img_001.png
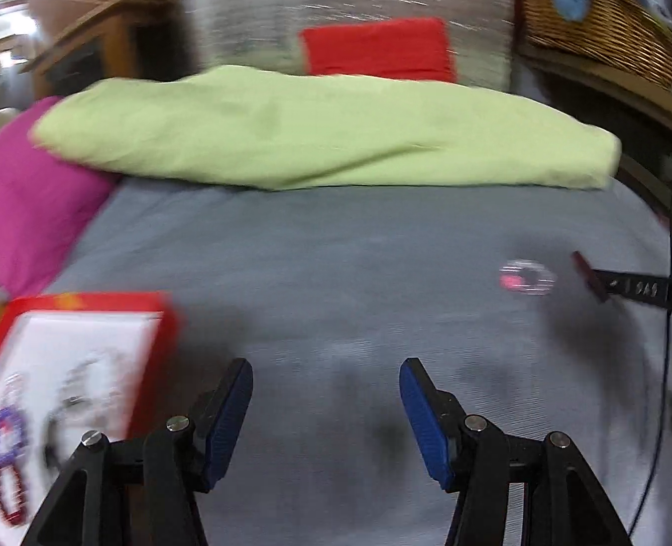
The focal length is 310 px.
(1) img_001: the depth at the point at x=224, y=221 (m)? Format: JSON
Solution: {"result_m": 0.301}
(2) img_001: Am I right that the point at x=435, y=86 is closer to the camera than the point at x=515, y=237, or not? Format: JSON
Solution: {"result": false}
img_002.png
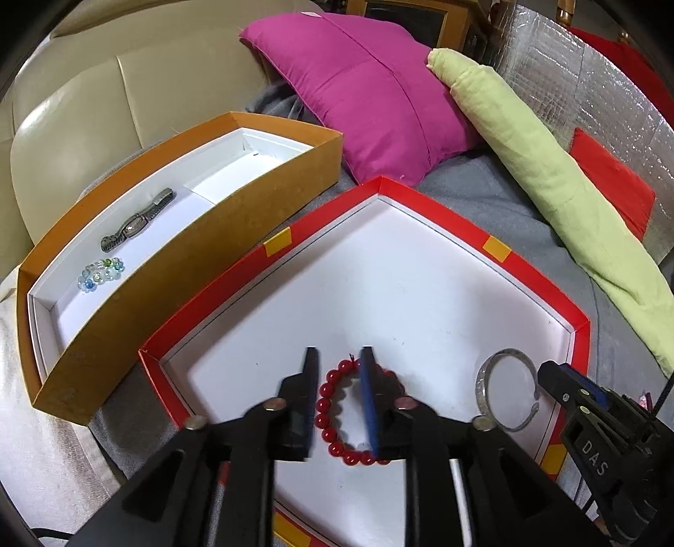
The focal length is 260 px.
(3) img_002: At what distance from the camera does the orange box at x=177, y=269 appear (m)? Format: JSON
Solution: {"result_m": 0.151}
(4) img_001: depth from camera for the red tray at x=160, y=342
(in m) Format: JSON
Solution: {"result_m": 0.167}
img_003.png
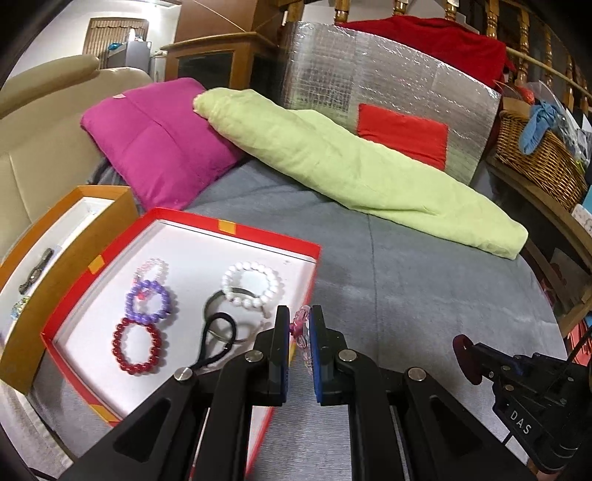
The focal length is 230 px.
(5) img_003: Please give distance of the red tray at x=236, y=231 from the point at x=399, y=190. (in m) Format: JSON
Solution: {"result_m": 0.336}
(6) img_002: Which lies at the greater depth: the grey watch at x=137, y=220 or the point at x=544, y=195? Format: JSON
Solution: {"result": "point at x=544, y=195"}
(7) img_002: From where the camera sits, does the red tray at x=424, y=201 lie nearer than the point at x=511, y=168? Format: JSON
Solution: {"result": true}
